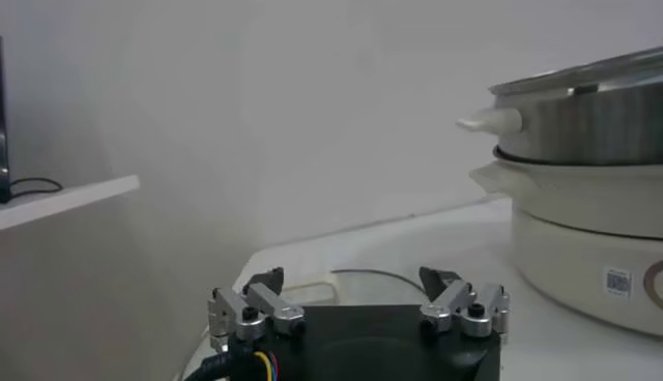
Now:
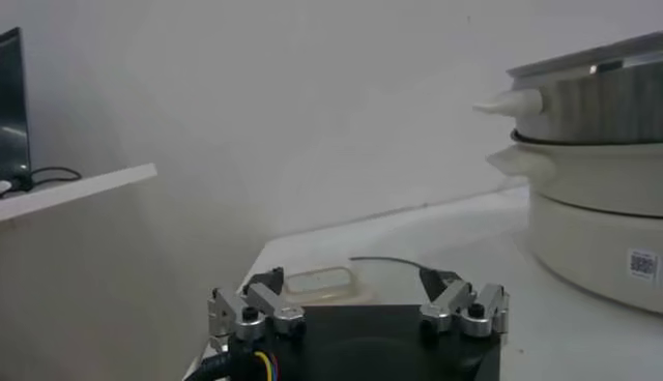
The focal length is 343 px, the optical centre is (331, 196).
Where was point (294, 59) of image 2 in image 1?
[282, 70]
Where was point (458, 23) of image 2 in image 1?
[444, 36]
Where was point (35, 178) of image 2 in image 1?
[14, 190]
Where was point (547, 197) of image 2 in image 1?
[529, 214]
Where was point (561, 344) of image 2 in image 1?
[542, 361]
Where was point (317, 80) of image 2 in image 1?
[305, 91]
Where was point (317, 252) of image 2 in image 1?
[304, 263]
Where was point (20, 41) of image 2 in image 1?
[0, 49]
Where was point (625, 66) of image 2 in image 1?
[600, 90]
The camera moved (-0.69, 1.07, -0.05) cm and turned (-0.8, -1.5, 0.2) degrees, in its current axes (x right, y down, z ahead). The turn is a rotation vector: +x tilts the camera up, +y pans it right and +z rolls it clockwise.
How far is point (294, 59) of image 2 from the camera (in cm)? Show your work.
Match in image 1: (282, 70)
Lens distortion: small
Corrected for the turn = (282, 70) rotated by (0.8, 1.5, -0.2) degrees = (290, 65)
Parallax in y = 65 - 59 = 6 px, too small to triangulate
Estimated depth ≈ 62.8 cm
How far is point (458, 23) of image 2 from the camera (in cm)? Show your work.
Match in image 1: (444, 36)
Lens distortion: small
Corrected for the turn = (444, 36) rotated by (0.8, 1.5, -0.2) degrees = (454, 28)
Parallax in y = 28 - 23 = 5 px, too small to triangulate
Estimated depth ≈ 60.1 cm
